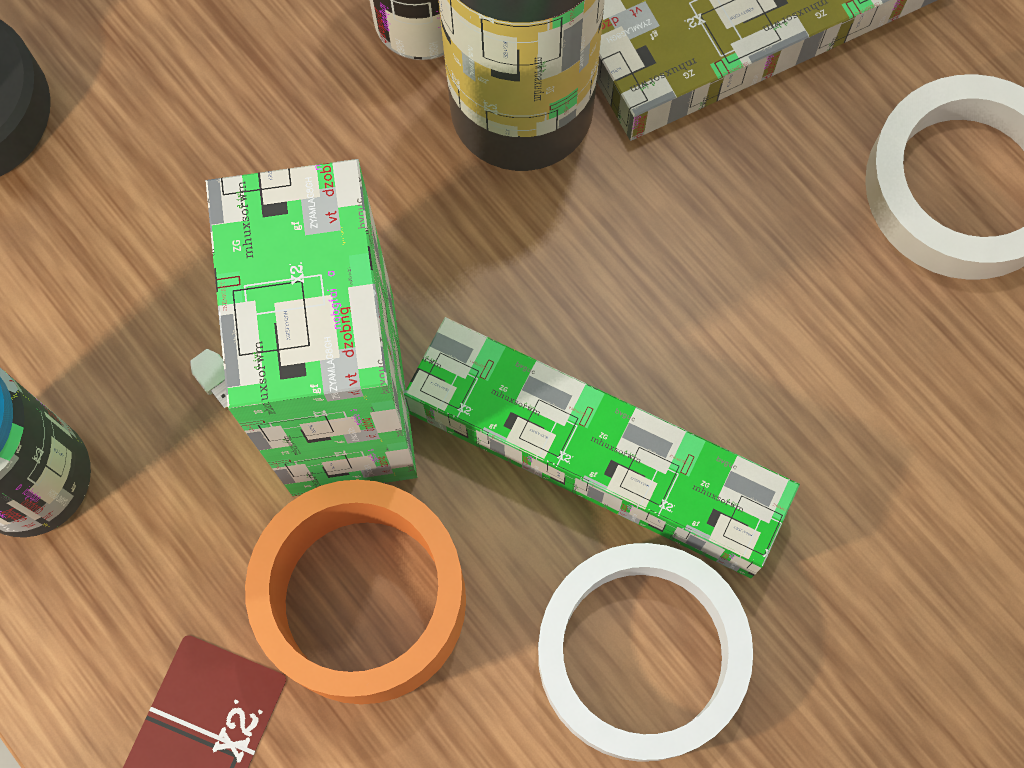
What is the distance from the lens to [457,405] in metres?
0.691

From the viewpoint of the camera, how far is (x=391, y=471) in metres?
0.699

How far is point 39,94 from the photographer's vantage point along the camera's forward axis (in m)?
0.757

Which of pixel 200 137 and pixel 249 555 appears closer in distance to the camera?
pixel 249 555

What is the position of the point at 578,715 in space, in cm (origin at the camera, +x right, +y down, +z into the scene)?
(3.0, 15.0, 66.5)

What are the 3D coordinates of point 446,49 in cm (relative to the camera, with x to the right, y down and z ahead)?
(-3.1, -15.8, 69.4)

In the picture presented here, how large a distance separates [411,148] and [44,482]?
25.5cm

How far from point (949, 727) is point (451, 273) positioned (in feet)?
1.071

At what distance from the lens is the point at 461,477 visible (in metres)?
0.721

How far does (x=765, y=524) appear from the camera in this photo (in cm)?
67.4

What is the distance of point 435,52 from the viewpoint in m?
0.775

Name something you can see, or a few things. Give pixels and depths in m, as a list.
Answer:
- box [600,448]: 0.684 m

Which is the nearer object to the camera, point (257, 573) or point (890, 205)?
point (257, 573)

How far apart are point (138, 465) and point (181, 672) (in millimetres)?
104

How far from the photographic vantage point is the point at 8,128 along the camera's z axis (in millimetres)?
740

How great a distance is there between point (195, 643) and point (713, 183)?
34.8cm

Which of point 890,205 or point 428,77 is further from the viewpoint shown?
point 428,77

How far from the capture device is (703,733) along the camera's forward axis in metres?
0.662
